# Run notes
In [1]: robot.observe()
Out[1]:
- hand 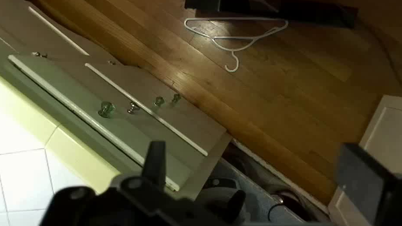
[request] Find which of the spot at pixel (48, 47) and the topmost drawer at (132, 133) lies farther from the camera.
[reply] the spot at pixel (48, 47)
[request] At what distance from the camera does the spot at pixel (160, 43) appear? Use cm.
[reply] 141.3cm
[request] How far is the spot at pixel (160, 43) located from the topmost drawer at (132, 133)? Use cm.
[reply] 79.5cm
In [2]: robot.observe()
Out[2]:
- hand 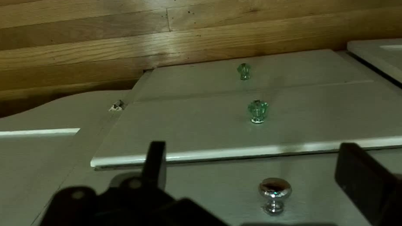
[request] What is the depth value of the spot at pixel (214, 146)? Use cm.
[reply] 42.2cm
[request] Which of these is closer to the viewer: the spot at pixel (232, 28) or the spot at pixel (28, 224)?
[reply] the spot at pixel (28, 224)
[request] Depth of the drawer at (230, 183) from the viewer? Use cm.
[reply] 35.8cm
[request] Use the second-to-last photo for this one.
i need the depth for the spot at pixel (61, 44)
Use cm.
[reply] 100.1cm
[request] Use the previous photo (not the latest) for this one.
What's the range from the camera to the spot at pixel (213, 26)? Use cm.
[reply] 135.4cm
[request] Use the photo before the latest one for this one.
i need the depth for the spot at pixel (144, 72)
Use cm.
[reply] 134.8cm
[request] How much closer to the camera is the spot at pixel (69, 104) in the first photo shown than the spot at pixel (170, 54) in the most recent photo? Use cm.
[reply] 22.7cm
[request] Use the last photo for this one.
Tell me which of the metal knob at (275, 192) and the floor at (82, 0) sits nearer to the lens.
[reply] the metal knob
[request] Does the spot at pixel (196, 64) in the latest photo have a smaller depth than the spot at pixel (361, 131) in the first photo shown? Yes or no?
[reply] yes
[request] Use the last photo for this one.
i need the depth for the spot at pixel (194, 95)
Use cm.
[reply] 61.7cm
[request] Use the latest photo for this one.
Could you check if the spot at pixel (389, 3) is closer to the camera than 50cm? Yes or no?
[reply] no
